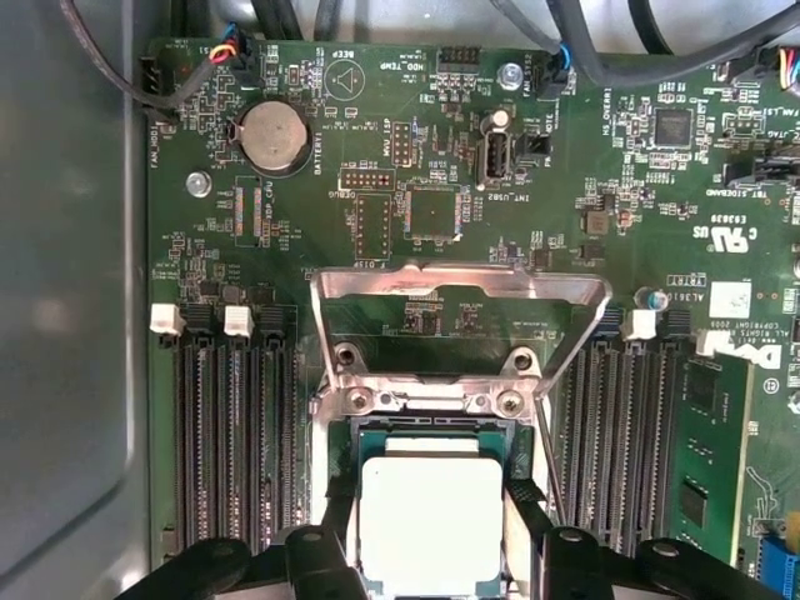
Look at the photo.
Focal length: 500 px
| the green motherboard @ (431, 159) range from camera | 6.1 in |
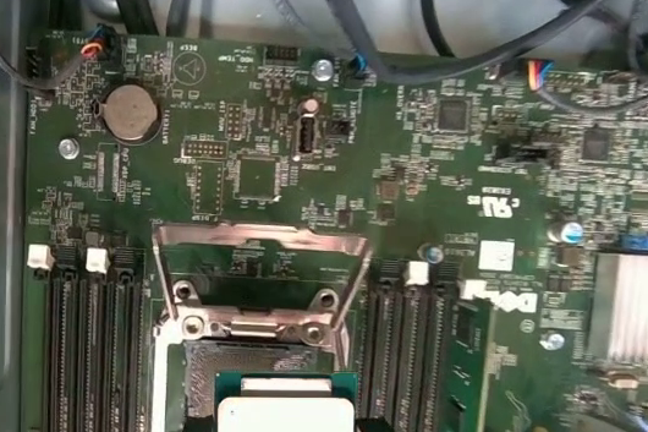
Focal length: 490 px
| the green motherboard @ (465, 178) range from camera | 7.6 in |
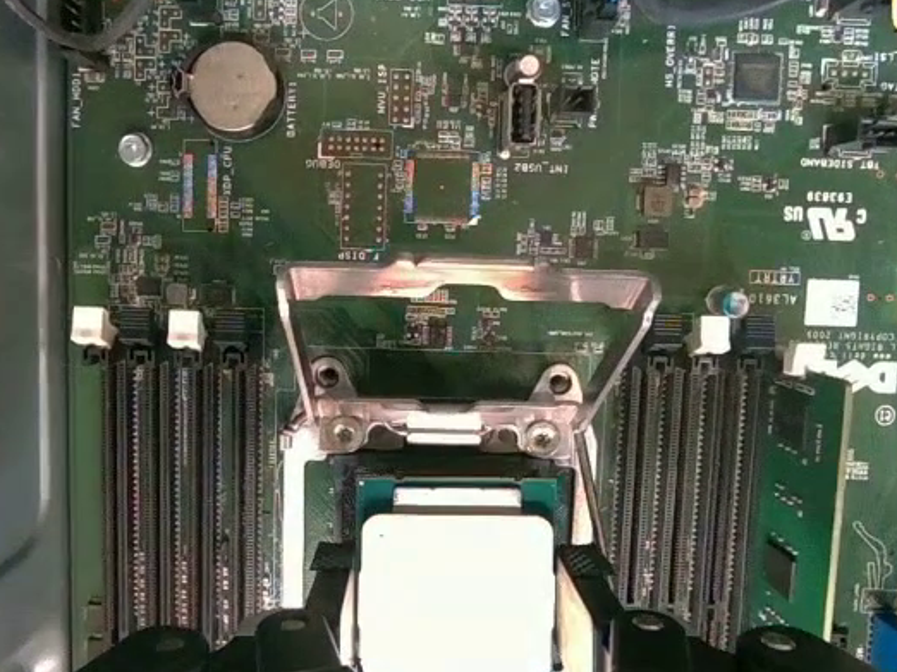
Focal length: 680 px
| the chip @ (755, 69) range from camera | 6.4 in |
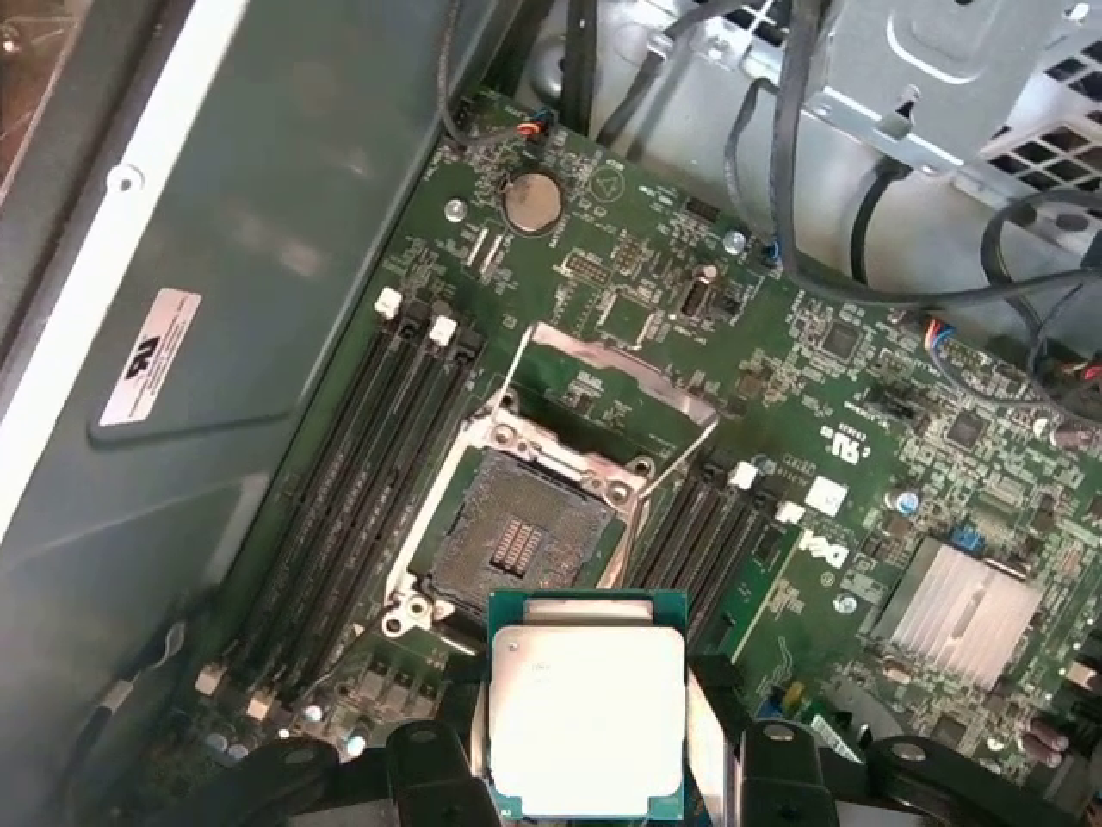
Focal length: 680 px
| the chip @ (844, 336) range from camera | 10.0 in |
